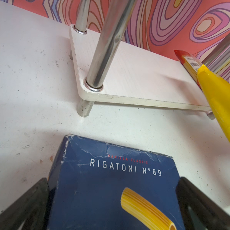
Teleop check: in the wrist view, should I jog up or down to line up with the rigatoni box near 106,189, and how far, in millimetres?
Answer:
In the gripper frame, the rigatoni box near 106,189's up/down displacement from the approach line is 20 mm down.
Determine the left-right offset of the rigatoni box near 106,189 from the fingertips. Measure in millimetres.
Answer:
The arm's lateral step to align the jaws with the rigatoni box near 106,189 is 4 mm to the left.
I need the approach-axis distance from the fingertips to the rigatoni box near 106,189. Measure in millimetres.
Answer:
In the pointing direction, the distance still to close between the jaws and the rigatoni box near 106,189 is 12 mm.
